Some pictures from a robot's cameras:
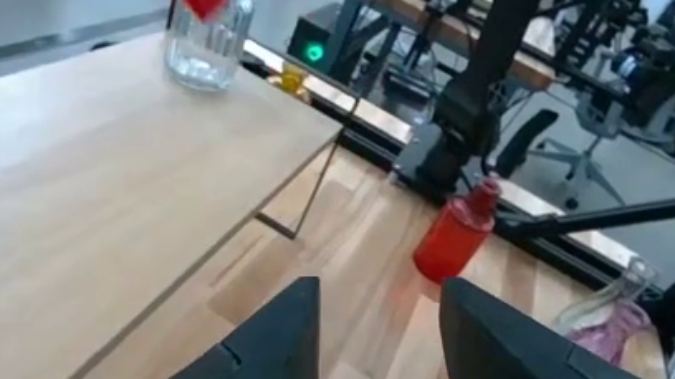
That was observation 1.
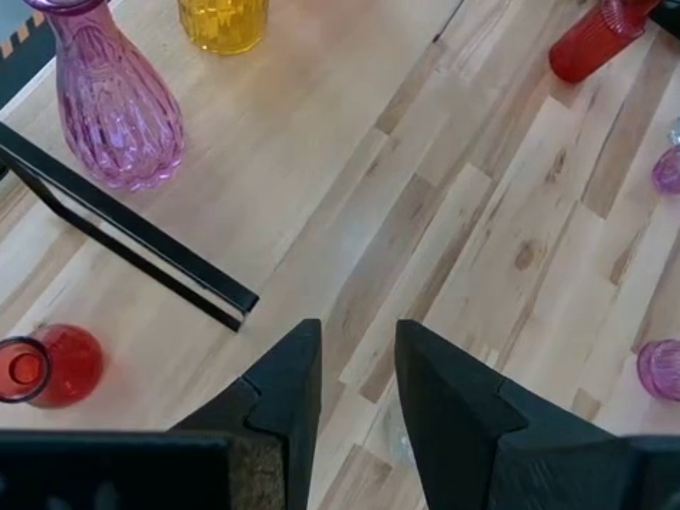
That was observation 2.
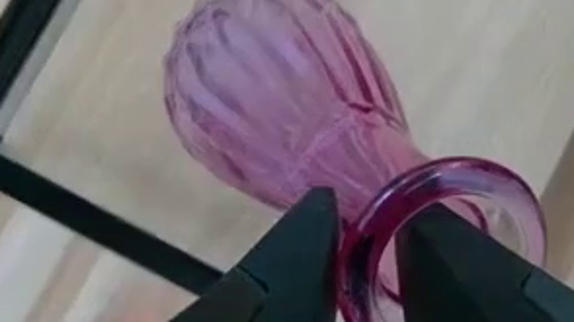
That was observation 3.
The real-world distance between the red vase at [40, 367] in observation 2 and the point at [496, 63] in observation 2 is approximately 56.4 centimetres.
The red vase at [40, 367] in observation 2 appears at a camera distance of 30.5 centimetres.
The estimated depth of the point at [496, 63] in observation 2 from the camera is 57.0 centimetres.
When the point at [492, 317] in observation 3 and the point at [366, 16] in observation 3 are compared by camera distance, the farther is the point at [366, 16] in observation 3.
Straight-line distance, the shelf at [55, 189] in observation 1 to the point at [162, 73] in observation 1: 17.9 centimetres.
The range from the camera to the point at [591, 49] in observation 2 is 54.1 centimetres.
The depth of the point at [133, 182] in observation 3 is 24.3 centimetres.
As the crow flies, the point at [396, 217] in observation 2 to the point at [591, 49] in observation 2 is 30.4 centimetres.
